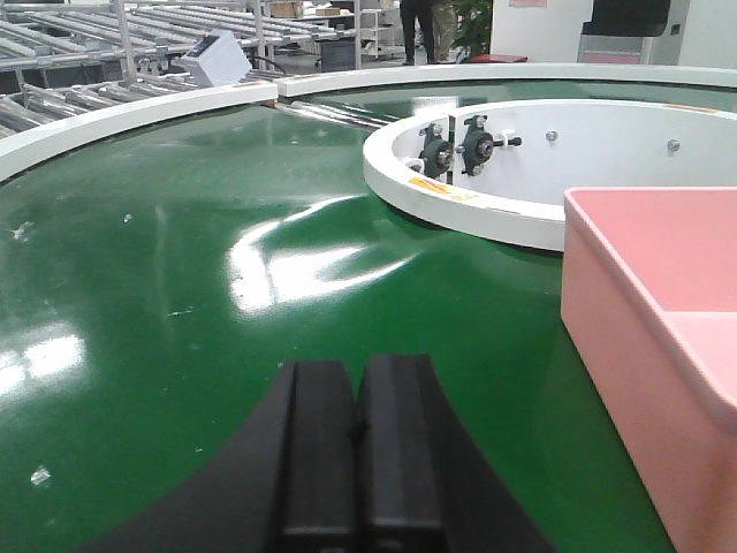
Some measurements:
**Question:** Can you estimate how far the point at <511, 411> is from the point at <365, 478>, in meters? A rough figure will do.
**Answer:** 0.28 meters

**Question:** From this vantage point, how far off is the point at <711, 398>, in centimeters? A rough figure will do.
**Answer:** 23 centimeters

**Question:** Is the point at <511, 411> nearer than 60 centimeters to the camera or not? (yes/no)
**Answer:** yes

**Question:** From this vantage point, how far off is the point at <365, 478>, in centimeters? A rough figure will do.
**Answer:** 10 centimeters

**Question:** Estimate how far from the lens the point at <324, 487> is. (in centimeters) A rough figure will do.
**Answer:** 8 centimeters

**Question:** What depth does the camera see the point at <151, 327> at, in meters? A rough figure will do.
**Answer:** 0.45 meters

